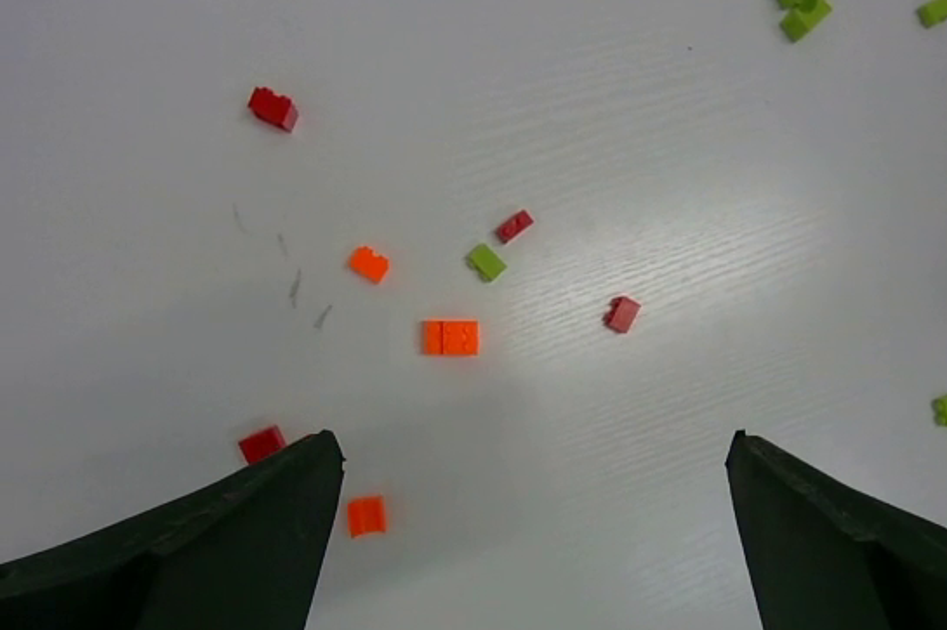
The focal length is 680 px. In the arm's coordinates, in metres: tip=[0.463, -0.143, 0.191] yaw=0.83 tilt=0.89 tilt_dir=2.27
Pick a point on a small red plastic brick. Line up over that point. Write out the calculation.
Small red plastic brick: pixel (271, 108)
Going straight down, the gripper lands at: (486, 408)
Gap right in the picture ≈ -0.092 m
Gap up in the picture ≈ 0.130 m
Picture right, in the arm's axes = (cos(yaw), sin(yaw)) = (cos(0.83), sin(0.83)) = (0.675, 0.738)
Picture up, in the arm's axes = (-sin(yaw), cos(yaw)) = (-0.738, 0.675)
Move = gap right × picture right + gap up × picture up = -0.092 × (0.675, 0.738) + 0.130 × (-0.738, 0.675) = (-0.158, 0.020) m
Goal = tip + move = (0.463, -0.143) + (-0.158, 0.020) = (0.305, -0.123) m
Length of the move = √((-0.158)² + 0.020²) = 0.159 m
Already lined up (within 0.02 m)? 0.159 ≥ 0.02, so no
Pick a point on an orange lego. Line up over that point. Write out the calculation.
Orange lego: pixel (365, 511)
Going straight down, the gripper lands at: (486, 408)
Gap right in the picture ≈ -0.056 m
Gap up in the picture ≈ -0.047 m
Picture right, in the arm's axes = (cos(yaw), sin(yaw)) = (cos(0.83), sin(0.83)) = (0.675, 0.738)
Picture up, in the arm's axes = (-sin(yaw), cos(yaw)) = (-0.738, 0.675)
Move = gap right × picture right + gap up × picture up = -0.056 × (0.675, 0.738) + (-0.047) × (-0.738, 0.675) = (-0.003, -0.073) m
Goal = tip + move = (0.463, -0.143) + (-0.003, -0.073) = (0.460, -0.216) m
Length of the move = √((-0.003)² + (-0.073)²) = 0.073 m
Already lined up (within 0.02 m)? 0.073 ≥ 0.02, so no
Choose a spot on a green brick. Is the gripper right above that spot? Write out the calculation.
Green brick: pixel (483, 261)
Going straight down, the gripper lands at: (486, 408)
Gap right in the picture ≈ -0.001 m
Gap up in the picture ≈ 0.068 m
Picture right, in the arm's axes = (cos(yaw), sin(yaw)) = (cos(0.83), sin(0.83)) = (0.675, 0.738)
Picture up, in the arm's axes = (-sin(yaw), cos(yaw)) = (-0.738, 0.675)
Move = gap right × picture right + gap up × picture up = -0.001 × (0.675, 0.738) + 0.068 × (-0.738, 0.675) = (-0.051, 0.045) m
Goal = tip + move = (0.463, -0.143) + (-0.051, 0.045) = (0.412, -0.098) m
Length of the move = √((-0.051)² + 0.045²) = 0.068 m
Lined up (within 0.02 m)? 0.068 ≥ 0.02, so no
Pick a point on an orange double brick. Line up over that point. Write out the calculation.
Orange double brick: pixel (445, 337)
Going straight down, the gripper lands at: (486, 408)
Gap right in the picture ≈ -0.019 m
Gap up in the picture ≈ 0.033 m
Picture right, in the arm's axes = (cos(yaw), sin(yaw)) = (cos(0.83), sin(0.83)) = (0.675, 0.738)
Picture up, in the arm's axes = (-sin(yaw), cos(yaw)) = (-0.738, 0.675)
Move = gap right × picture right + gap up × picture up = -0.019 × (0.675, 0.738) + 0.033 × (-0.738, 0.675) = (-0.037, 0.008) m
Goal = tip + move = (0.463, -0.143) + (-0.037, 0.008) = (0.426, -0.135) m
Length of the move = √((-0.037)² + 0.008²) = 0.038 m
Already lined up (within 0.02 m)? 0.038 ≥ 0.02, so no
